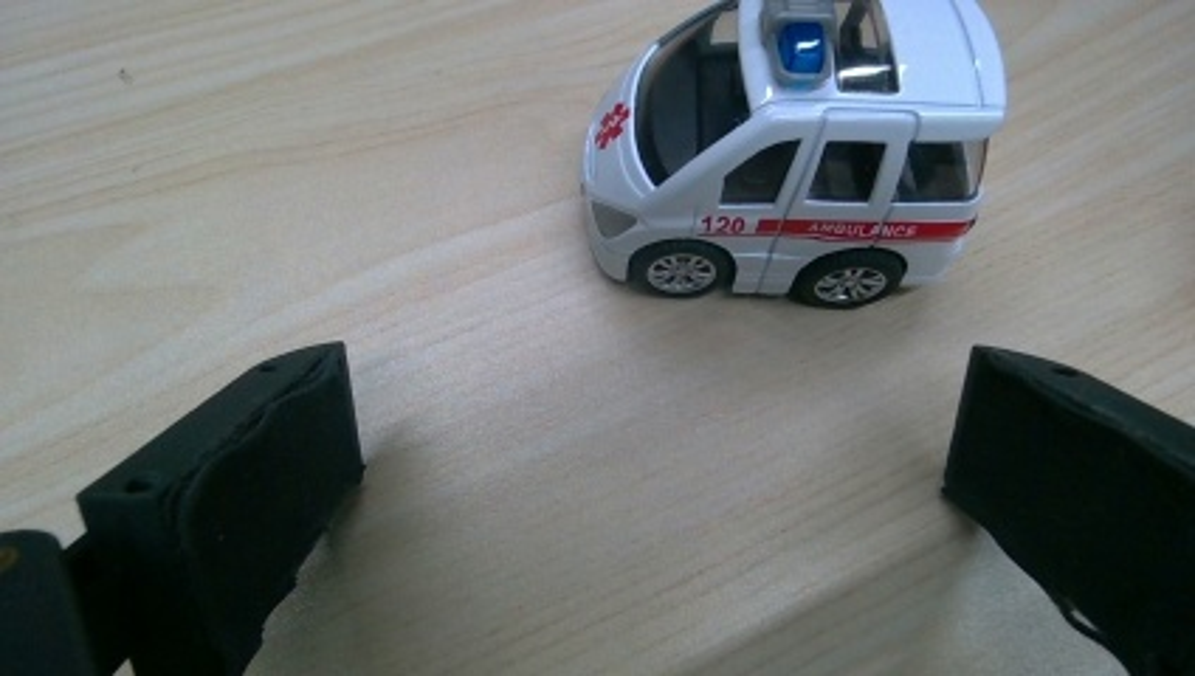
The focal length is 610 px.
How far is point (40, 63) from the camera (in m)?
0.139
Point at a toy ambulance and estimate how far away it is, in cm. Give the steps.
Pixel: (799, 150)
Edge pixels: (584, 154), (985, 154)
Size in pixels = 985 - 584 = 401 px
Real size ≈ 5.9 cm
Depth = focal length × real size / size in pixels = 610 × 5.9 / 401 = 9.0 cm
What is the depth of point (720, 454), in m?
0.098
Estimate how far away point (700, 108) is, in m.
0.091
